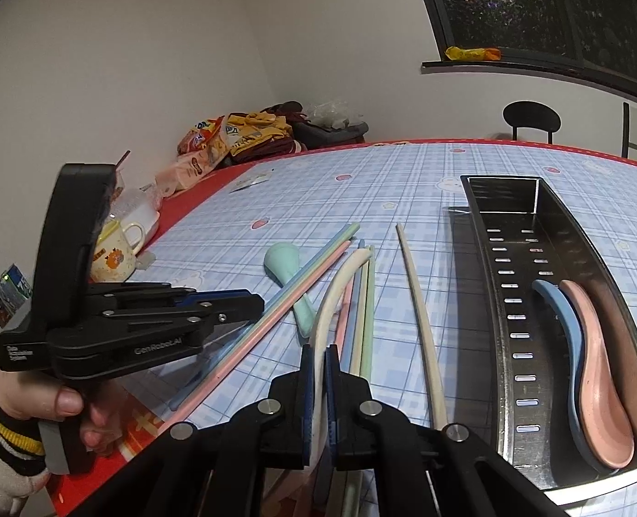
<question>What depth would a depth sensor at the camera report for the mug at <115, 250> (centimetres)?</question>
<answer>34.7</answer>
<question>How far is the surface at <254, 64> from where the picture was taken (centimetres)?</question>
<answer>113.4</answer>
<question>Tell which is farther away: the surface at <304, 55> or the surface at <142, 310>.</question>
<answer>surface at <304, 55></answer>
